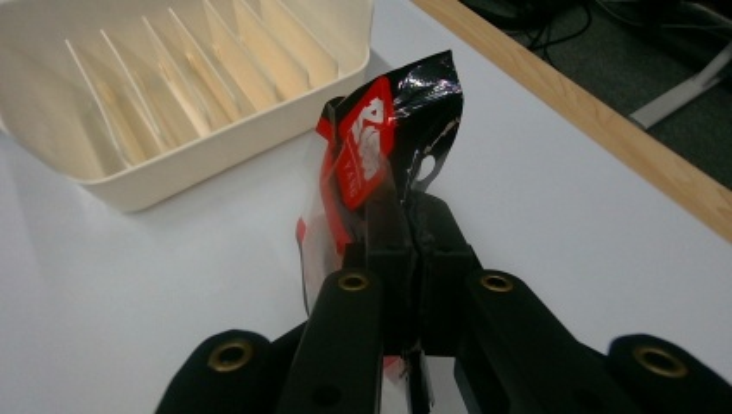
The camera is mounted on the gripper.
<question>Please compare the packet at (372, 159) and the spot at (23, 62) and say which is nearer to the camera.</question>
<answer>The packet at (372, 159)</answer>
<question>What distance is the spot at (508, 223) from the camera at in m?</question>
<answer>Approximately 0.28 m</answer>
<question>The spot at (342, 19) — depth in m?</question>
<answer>Approximately 0.31 m</answer>
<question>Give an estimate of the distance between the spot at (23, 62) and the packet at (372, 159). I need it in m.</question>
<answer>Approximately 0.29 m</answer>
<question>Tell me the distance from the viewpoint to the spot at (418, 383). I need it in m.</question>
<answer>Approximately 0.08 m</answer>
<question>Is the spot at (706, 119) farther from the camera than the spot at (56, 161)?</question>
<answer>Yes</answer>
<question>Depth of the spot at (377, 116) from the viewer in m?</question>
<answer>Approximately 0.11 m</answer>
